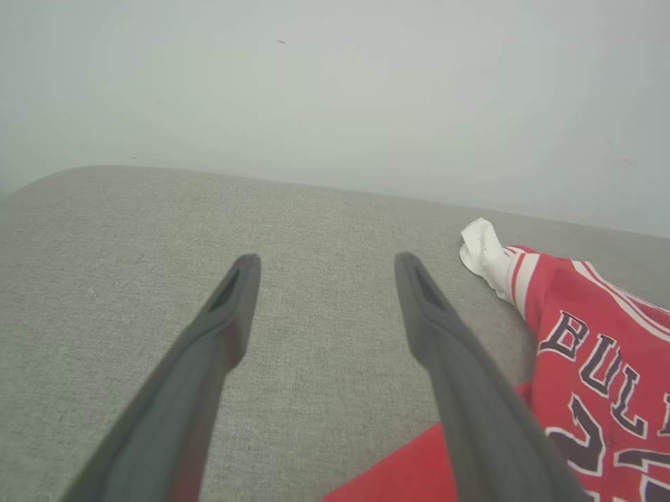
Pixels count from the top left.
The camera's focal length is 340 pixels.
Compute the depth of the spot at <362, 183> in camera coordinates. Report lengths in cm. 64.9 centimeters
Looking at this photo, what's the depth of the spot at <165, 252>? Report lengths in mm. 308 millimeters
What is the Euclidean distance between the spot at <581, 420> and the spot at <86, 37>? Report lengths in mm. 773 millimeters
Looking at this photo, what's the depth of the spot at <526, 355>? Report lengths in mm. 262 millimeters
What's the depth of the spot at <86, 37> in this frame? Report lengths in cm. 52.2 centimeters
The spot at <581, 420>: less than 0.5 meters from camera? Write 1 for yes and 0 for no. 1
